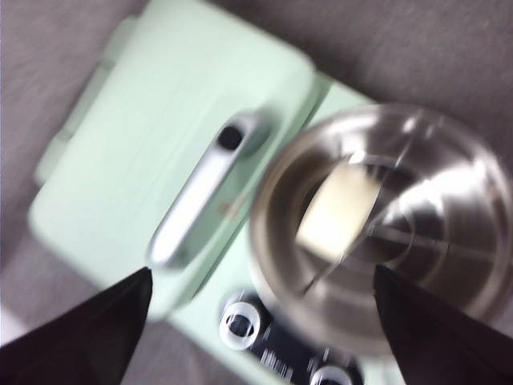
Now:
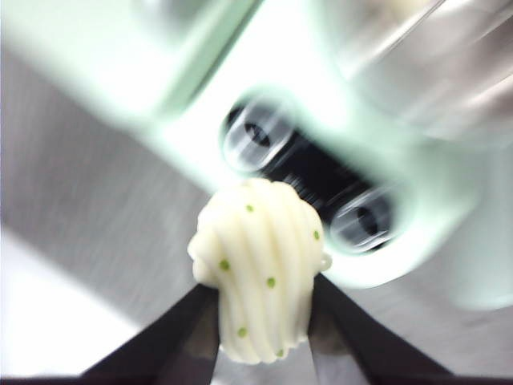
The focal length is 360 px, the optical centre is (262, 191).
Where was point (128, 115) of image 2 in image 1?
[150, 317]
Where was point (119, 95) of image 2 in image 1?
hidden
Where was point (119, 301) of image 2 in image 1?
out of view
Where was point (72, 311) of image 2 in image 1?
out of view
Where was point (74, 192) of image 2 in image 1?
hidden
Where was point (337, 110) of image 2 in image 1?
hidden
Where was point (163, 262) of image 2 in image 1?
out of view
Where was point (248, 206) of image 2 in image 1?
out of view
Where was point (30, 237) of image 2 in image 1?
hidden
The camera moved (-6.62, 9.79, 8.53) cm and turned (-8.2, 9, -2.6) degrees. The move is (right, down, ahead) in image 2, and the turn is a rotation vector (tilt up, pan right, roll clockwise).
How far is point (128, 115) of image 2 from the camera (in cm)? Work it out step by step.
Match in image 1: (150, 317)
Lens distortion: small
Corrected for the turn = (150, 317) rotated by (8.2, -9, 2.6) degrees = (85, 261)
Shift in y = 261 - 115 = 146 px
Pixels from centre = 261 - 191 = 70 px
Depth = (focal length × move down - pixels from centre × move ahead) / shift = (360 × 9.79 - 70 × 8.53) / 146 = (3524.4 - 597.1) / 146 = 2927.3 / 146 = 20.1 cm
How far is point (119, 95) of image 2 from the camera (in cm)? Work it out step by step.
Match in image 1: hidden, so can't triangulate
Depth ≈ 20.0 cm
